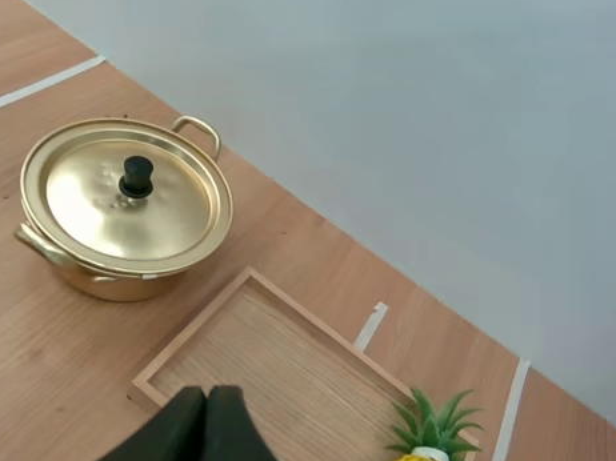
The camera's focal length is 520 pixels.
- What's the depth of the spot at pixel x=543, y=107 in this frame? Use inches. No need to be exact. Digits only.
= 17
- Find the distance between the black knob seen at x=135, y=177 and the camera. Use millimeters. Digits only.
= 399
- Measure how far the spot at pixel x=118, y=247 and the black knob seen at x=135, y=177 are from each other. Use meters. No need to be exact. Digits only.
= 0.06
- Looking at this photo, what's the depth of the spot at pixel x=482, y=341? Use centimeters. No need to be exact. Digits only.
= 57
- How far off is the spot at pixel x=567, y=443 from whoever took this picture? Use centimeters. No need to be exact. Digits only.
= 52
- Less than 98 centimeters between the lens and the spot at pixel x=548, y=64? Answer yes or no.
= Yes.
